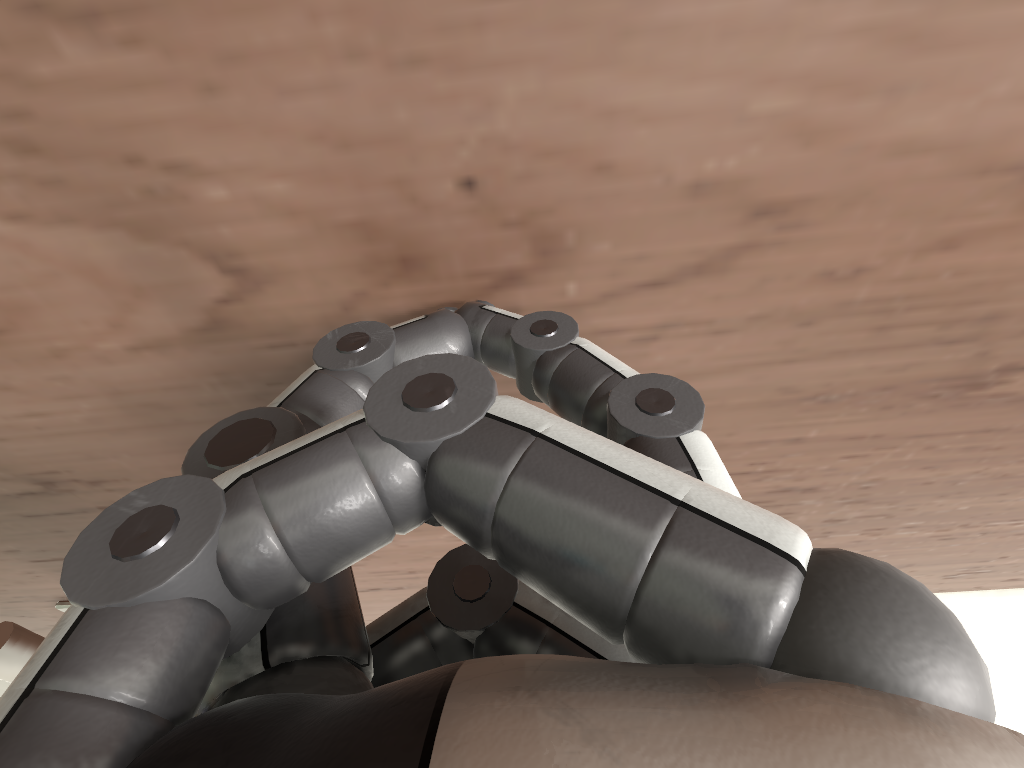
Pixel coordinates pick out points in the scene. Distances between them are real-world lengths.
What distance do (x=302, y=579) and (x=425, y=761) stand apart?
0.033m

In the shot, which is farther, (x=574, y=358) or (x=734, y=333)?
(x=734, y=333)

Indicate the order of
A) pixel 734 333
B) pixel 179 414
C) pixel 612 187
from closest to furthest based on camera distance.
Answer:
pixel 612 187, pixel 734 333, pixel 179 414

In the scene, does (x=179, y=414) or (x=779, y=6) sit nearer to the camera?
(x=779, y=6)

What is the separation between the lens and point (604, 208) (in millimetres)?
115

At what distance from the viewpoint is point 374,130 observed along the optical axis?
10.2 centimetres

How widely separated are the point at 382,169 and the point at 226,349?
0.255 ft

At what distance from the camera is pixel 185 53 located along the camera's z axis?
0.298 feet

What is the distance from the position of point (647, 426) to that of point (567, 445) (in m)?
0.037

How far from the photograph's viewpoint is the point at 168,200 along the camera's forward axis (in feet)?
0.366

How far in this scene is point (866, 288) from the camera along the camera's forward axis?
13.4 centimetres

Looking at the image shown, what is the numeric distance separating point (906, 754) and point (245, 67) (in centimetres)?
12.7

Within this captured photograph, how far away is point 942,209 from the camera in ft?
0.385

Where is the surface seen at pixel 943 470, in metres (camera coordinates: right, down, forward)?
(0.181, 0.036, 0.206)

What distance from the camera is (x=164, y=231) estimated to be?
117 millimetres

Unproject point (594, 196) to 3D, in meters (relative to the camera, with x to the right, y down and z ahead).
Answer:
(0.019, -0.043, 0.113)

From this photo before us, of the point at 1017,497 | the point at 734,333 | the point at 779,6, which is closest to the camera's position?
the point at 779,6

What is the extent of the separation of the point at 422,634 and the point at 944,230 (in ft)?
0.498

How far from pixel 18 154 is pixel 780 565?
0.155 metres

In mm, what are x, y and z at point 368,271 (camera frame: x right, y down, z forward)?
(-37, -29, 127)

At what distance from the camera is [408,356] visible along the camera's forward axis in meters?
0.115

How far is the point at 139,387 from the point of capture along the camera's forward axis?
0.158 m

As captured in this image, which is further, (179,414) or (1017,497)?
(1017,497)
